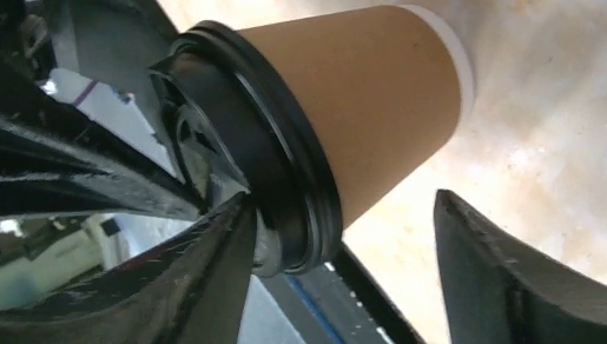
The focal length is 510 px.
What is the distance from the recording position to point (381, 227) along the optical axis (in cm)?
29.5

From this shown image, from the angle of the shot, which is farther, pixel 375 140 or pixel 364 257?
pixel 364 257

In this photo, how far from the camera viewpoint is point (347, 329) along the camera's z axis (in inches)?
15.11

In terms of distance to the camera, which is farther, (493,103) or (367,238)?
(367,238)

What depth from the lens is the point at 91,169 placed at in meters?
0.175

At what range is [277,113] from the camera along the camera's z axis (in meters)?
0.137

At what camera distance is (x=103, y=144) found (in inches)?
6.49

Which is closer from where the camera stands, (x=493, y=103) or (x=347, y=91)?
(x=347, y=91)

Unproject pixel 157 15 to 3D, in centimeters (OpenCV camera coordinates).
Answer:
(-5.5, -5.9, 19.5)

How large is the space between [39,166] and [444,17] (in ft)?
0.503

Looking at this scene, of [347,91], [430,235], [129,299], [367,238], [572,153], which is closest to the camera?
[129,299]

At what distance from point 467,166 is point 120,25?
0.497 ft

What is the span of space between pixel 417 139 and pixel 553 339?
4.75 inches

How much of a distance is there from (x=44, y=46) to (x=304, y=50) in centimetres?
12.2

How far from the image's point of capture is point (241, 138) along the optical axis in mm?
138

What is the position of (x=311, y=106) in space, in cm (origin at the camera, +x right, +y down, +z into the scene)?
(0.3, -1.8, 14.2)

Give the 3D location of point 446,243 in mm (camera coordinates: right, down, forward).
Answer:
(34, 17, 119)

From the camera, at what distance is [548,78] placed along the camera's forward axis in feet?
0.556

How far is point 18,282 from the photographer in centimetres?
406.0

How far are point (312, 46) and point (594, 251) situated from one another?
0.132 m

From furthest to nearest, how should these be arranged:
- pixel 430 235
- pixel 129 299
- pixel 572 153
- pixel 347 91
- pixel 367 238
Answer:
pixel 367 238, pixel 430 235, pixel 572 153, pixel 347 91, pixel 129 299

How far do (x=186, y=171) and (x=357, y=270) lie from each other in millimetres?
190

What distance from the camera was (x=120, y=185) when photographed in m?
0.180
